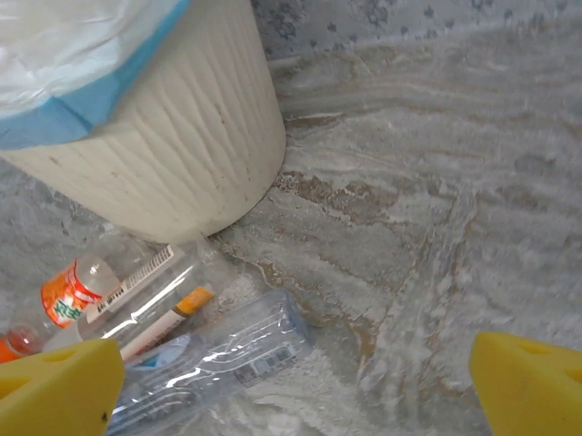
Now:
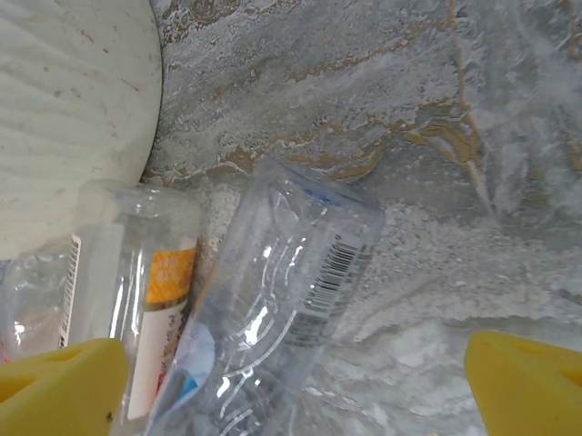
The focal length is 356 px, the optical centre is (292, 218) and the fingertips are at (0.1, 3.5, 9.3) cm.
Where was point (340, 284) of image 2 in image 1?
[273, 364]
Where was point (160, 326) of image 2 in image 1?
[168, 321]
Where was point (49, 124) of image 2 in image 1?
[202, 195]
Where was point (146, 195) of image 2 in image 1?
[210, 251]
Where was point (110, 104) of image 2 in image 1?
[230, 200]
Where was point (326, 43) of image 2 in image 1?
[344, 254]
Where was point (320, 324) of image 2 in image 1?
[252, 376]
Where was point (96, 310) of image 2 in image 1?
[143, 292]
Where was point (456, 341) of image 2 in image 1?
[302, 434]
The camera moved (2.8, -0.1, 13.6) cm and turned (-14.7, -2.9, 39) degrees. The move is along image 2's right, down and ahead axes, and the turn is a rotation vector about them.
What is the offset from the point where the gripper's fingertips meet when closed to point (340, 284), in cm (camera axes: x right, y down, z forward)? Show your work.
Match in image 1: (273, 364)
Lens distortion: small
Corrected for the turn = (273, 364) rotated by (14.7, 2.9, -39) degrees = (352, 248)
Shift in y = 248 − 284 = -36 px
Pixels from centre = 248 − 218 = 30 px
Depth = (focal length × move down − pixels from centre × move ahead) ÷ shift = (356 × (-0.1) − 30 × 13.6) ÷ (-36) = (-35.6 − 408) ÷ (-36) = -443.6 ÷ (-36) = 12.3 cm
Right of the camera = (x − centre x) × depth ÷ focal length = (340 − 292) × 12.3 ÷ 356 = 1.7 cm
Down from the camera = (y − centre y) × depth ÷ focal length = (284 − 218) × 12.3 ÷ 356 = 2.3 cm
Offset = (right, down, depth) − fingertips = (1.7, 2.3, 12.3) − (0.1, 3.5, 9.3) = (1.6, -1.2, 3.0) cm
Between the fingers? no
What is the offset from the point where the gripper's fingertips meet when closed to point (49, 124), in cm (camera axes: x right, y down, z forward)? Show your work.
Match in image 1: (202, 195)
Lens distortion: small
Corrected for the turn = (202, 195) rotated by (14.7, 2.9, -39) degrees = (193, 166)
Shift in x = 193 − 49 = 144 px
Pixels from centre = 193 − 292 = -99 px
Depth = (focal length × move right − pixels from centre × move ahead) ÷ shift = (356 × 2.8 − (-99) × 13.6) ÷ 144 = (996.8 − (-1346.4)) ÷ 144 = 2343.2 ÷ 144 = 16.3 cm
Right of the camera ≈ -11.3 cm
Down from the camera ≈ -4.3 cm
Offset = (right, down, depth) − fingertips = (-11.3, -4.3, 16.3) − (0.1, 3.5, 9.3) = (-11.4, -7.8, 7.0) cm
Between the fingers? no
